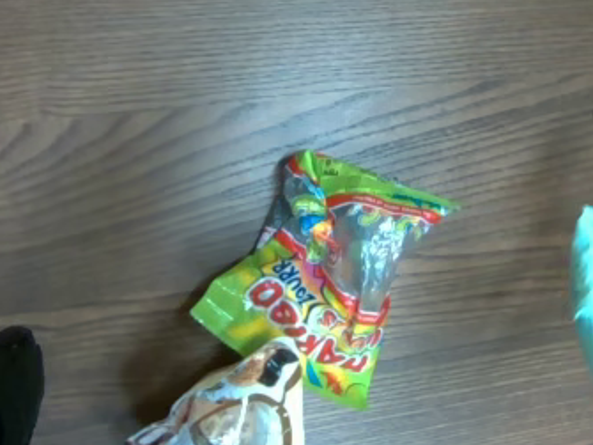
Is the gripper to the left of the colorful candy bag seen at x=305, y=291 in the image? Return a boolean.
False
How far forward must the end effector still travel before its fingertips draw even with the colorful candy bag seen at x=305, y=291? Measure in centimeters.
22.2 centimeters
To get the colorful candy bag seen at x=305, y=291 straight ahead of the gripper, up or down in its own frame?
Down
